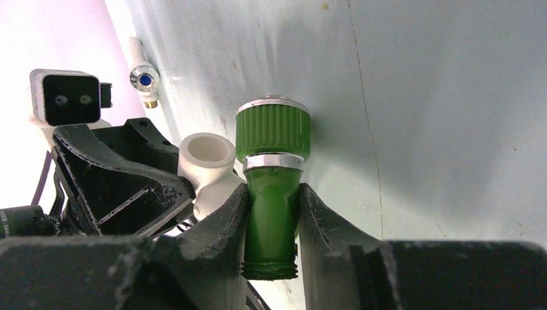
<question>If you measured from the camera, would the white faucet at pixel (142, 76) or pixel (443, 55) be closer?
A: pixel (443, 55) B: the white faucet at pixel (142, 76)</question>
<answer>A</answer>
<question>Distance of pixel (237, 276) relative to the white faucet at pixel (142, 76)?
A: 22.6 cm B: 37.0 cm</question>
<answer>B</answer>
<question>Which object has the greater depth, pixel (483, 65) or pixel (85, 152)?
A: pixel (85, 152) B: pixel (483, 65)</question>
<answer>A</answer>
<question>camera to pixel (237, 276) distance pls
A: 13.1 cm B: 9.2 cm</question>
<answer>B</answer>
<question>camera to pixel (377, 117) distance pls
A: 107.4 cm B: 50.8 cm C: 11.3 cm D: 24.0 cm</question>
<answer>C</answer>
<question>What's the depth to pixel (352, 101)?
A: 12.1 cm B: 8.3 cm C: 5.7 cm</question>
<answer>A</answer>
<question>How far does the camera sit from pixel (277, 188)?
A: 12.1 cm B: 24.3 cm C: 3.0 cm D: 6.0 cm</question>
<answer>A</answer>
